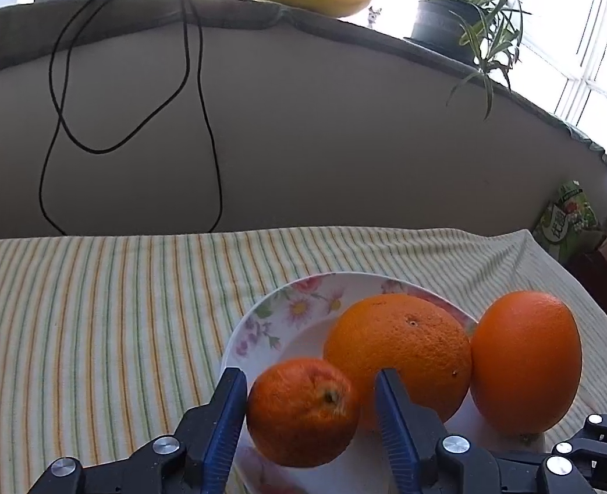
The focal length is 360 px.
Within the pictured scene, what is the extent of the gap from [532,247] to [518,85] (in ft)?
4.740

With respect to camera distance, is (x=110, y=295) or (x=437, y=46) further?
(x=437, y=46)

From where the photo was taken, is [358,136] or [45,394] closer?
[45,394]

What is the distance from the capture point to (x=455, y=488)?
59 millimetres

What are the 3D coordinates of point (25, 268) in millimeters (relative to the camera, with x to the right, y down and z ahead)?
(-196, 9, 196)

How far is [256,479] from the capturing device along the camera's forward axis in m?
0.109

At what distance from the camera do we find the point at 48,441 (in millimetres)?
118

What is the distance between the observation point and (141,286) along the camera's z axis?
0.703 feet

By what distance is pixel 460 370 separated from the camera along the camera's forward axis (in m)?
0.141

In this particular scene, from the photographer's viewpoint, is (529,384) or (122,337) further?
(122,337)

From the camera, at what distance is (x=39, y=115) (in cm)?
31.0

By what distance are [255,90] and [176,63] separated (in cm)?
10.1

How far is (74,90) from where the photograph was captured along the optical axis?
312 millimetres

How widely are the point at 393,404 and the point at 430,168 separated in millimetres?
530

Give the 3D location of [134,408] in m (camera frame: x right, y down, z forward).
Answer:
(-0.084, 0.077, 0.148)

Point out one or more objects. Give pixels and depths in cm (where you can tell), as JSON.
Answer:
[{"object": "potted plant", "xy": [463, 23]}, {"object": "windowsill", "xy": [206, 13], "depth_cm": 32.5}, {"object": "mandarin", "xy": [303, 410], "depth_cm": 8.9}]

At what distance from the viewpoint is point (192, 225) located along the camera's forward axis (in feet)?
1.572

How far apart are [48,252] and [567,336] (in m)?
0.326
